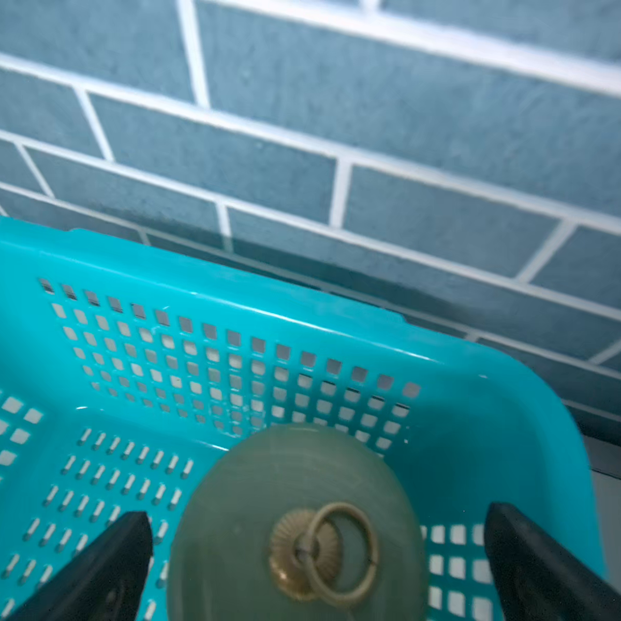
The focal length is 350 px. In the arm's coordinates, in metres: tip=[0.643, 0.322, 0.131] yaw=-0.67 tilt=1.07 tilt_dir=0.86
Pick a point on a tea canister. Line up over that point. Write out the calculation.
Tea canister: at (290, 479)
Spot straight below the gripper: (304, 523)
Error right in the image ~ -0.005 m
Error up in the image ~ 0.013 m
Image right, in the arm's axes = (cos(yaw), sin(yaw)) = (cos(-0.67), sin(-0.67)) = (0.784, -0.621)
Image up, in the arm's axes = (-sin(yaw), cos(yaw)) = (0.621, 0.784)
Move = error right * image right + error up * image up = -0.005 * (0.784, -0.621) + 0.013 * (0.621, 0.784) = (0.004, 0.013) m
Target = tip + move = (0.643, 0.322) + (0.004, 0.013) = (0.647, 0.335) m
Distance to move = sqrt(0.004**2 + 0.013**2) = 0.014 m
Lined up to begin with (within 0.02 m)? 0.014 < 0.02, so yes
